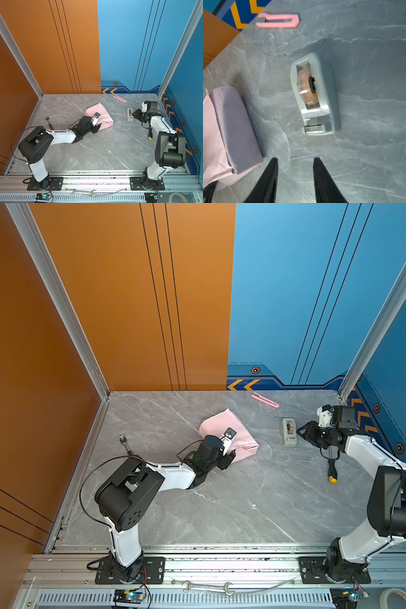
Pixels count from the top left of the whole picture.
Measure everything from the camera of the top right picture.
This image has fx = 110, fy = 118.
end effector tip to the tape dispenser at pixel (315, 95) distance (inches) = 4
